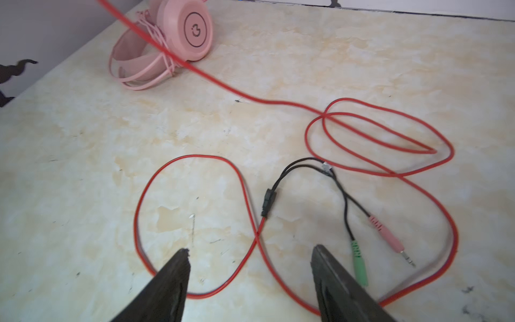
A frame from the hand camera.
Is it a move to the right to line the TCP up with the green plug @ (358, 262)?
yes
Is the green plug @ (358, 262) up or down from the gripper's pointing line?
down
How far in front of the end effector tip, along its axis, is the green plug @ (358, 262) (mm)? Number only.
45
